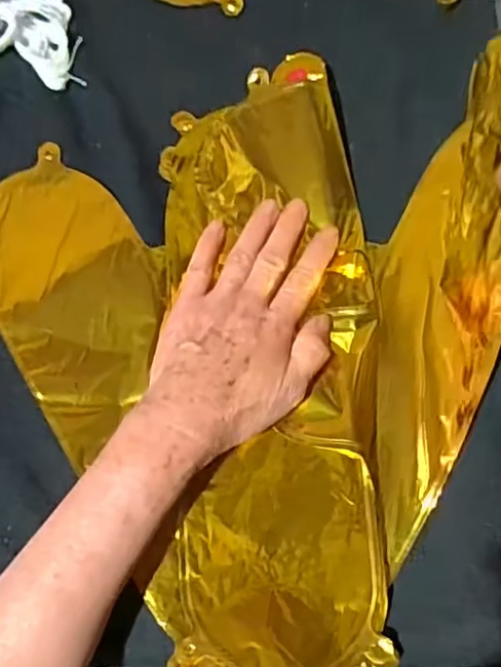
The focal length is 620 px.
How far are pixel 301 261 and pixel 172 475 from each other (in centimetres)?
17.1

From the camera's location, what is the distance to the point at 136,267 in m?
0.430

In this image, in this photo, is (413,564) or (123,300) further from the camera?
(123,300)

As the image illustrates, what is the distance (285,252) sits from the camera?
1.408 feet

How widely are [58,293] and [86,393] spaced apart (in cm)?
7.1

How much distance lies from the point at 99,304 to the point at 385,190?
21.1cm

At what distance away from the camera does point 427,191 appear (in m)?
0.430

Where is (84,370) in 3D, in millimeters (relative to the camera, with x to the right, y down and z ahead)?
(-108, 26, 407)

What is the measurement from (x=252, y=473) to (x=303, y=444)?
0.124ft

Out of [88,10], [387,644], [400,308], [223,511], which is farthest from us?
[88,10]

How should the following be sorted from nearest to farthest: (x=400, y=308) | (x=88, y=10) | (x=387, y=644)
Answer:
1. (x=387, y=644)
2. (x=400, y=308)
3. (x=88, y=10)

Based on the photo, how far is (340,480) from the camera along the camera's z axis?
0.383 m

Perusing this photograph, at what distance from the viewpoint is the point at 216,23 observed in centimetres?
49.8

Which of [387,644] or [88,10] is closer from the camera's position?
[387,644]

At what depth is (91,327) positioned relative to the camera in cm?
41.4

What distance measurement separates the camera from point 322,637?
0.344 metres

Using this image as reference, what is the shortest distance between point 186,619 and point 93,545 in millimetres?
79

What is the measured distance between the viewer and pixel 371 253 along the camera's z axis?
0.437 metres

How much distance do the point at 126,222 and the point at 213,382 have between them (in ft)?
0.461

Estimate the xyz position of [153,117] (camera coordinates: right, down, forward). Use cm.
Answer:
(-6.8, -14.9, 47.0)

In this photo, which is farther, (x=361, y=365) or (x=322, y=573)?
(x=361, y=365)

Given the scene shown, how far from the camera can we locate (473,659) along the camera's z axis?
1.128ft

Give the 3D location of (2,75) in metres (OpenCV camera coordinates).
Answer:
(-0.179, -0.182, 0.485)
